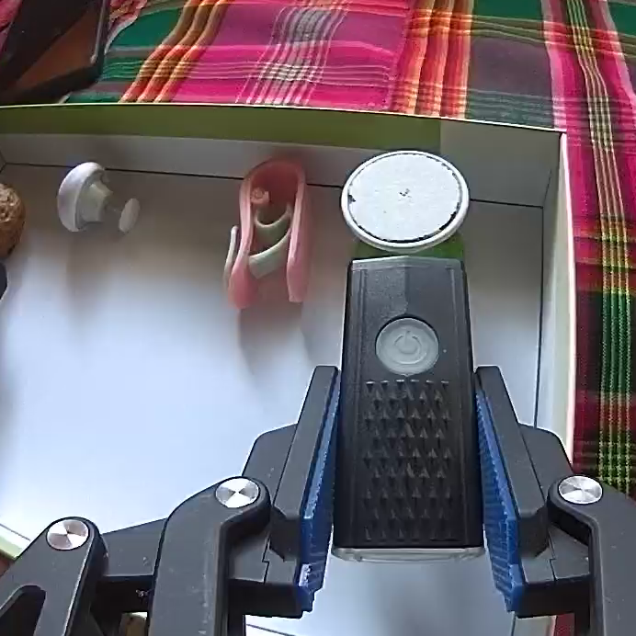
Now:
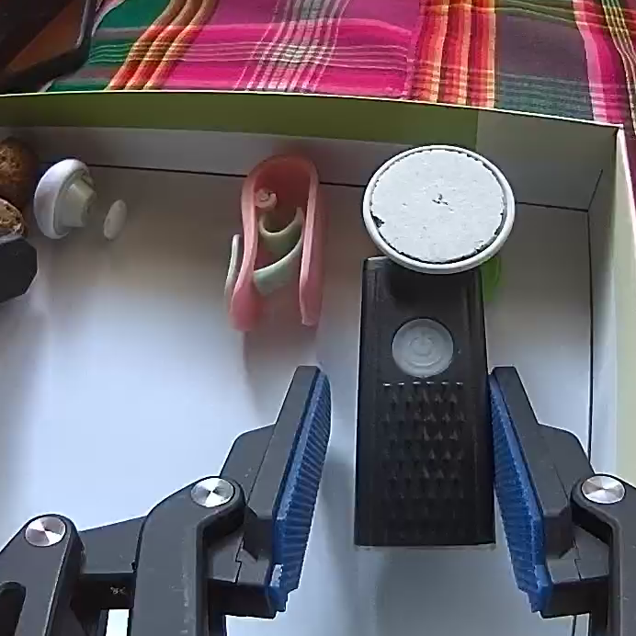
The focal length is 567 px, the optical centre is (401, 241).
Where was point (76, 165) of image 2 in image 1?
[95, 167]
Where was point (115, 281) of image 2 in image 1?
[128, 268]
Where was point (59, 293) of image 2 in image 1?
[77, 277]
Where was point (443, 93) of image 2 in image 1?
[419, 107]
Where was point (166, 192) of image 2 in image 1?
[174, 193]
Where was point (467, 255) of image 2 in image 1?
[420, 238]
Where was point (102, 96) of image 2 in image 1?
[116, 107]
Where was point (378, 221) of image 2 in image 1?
[352, 211]
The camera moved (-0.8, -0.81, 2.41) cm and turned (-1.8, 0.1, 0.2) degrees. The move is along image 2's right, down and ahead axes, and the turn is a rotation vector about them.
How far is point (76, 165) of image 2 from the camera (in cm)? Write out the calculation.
In image 1: (95, 167)
Lens distortion: too large to triangulate
Estimated depth ≈ 15.1 cm
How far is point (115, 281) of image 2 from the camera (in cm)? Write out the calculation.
In image 1: (128, 268)
Lens distortion: too large to triangulate
Estimated depth ≈ 15.2 cm
